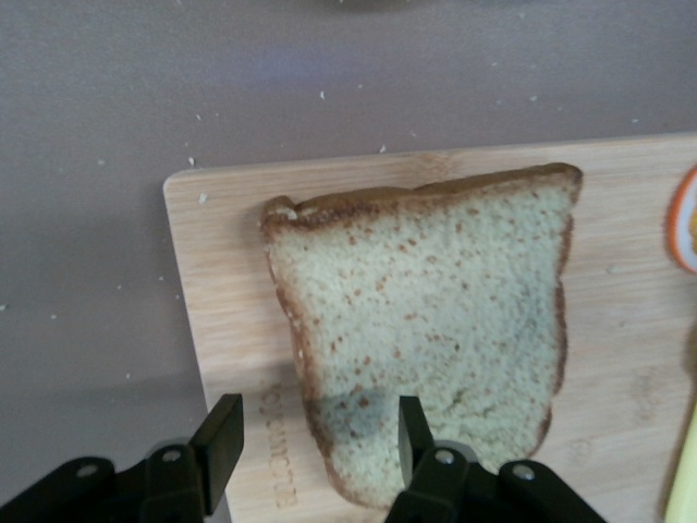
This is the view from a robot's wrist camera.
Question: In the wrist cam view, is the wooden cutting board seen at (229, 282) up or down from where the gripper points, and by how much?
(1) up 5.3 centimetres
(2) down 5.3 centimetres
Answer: (1) up 5.3 centimetres

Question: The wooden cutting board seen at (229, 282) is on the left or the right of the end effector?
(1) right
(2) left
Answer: (2) left

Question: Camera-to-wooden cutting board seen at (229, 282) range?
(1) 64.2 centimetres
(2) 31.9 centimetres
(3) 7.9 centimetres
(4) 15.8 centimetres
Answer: (4) 15.8 centimetres

